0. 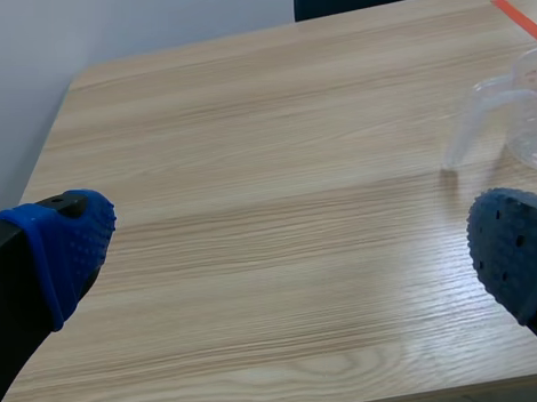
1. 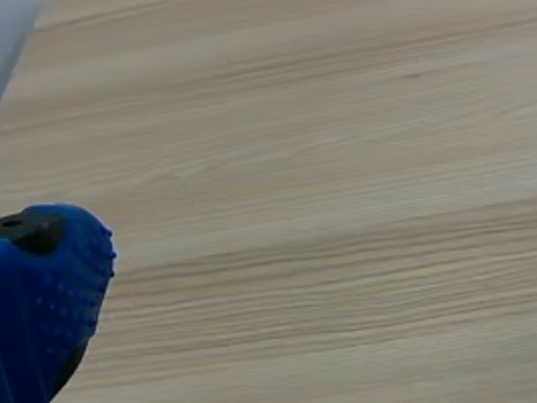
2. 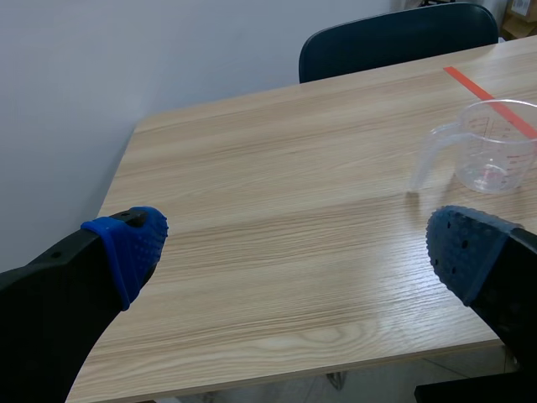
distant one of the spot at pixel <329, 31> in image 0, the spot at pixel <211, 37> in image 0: The spot at pixel <211, 37> in image 0
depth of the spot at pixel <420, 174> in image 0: 43.5 centimetres
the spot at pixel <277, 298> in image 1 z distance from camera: 41.6 centimetres
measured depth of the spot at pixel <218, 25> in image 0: 97.1 centimetres
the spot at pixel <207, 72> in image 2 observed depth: 84.6 centimetres
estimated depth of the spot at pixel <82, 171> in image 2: 62.2 centimetres
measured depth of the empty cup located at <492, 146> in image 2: 34.8 centimetres
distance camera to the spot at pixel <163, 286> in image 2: 38.7 centimetres
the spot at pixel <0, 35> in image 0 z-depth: 58.2 centimetres
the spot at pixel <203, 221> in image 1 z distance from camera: 47.5 centimetres
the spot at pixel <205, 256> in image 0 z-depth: 40.3 centimetres
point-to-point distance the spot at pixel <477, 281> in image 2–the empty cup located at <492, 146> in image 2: 33.0 centimetres
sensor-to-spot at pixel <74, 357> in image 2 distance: 7.7 centimetres
